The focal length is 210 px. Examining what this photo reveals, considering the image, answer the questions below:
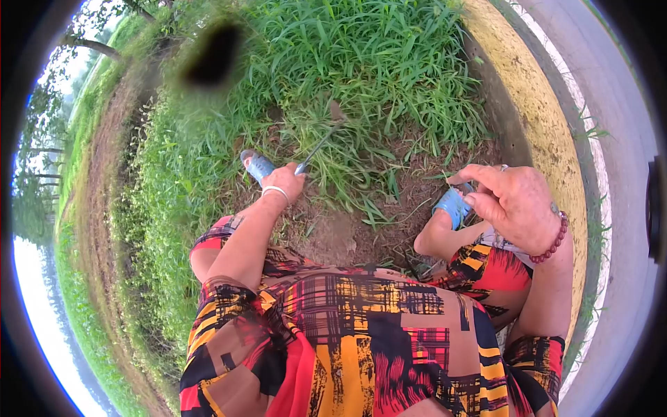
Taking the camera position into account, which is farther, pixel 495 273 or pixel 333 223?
pixel 333 223

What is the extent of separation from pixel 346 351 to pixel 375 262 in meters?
0.484

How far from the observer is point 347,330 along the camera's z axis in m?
0.190

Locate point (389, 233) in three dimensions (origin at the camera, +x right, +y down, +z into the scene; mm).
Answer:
(159, 72, 653)

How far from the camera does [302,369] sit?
0.470 feet

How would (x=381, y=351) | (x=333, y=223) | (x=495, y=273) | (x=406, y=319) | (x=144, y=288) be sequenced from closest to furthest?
(x=381, y=351) < (x=406, y=319) < (x=495, y=273) < (x=333, y=223) < (x=144, y=288)

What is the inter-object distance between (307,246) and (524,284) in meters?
0.646

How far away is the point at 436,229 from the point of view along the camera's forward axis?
0.506 meters

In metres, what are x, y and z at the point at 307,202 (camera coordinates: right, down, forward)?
(-0.104, -0.025, 0.730)

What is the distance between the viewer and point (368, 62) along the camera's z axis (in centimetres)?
58.7

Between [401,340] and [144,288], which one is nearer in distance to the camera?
[401,340]

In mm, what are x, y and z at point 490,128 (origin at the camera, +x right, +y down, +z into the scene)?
(496, -266, 529)

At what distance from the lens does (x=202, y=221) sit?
86.4cm

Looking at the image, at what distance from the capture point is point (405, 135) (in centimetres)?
64.2

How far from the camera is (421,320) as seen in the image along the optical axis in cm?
20.3

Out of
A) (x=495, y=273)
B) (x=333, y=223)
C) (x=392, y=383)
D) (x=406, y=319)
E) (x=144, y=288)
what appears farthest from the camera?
(x=144, y=288)

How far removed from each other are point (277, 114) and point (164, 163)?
3.816 feet

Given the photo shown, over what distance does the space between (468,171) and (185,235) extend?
127.2 centimetres

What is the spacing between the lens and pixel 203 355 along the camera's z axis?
0.139 m

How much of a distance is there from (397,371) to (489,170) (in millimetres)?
218

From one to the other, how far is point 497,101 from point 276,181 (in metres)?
0.666

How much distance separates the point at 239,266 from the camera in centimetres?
29.2
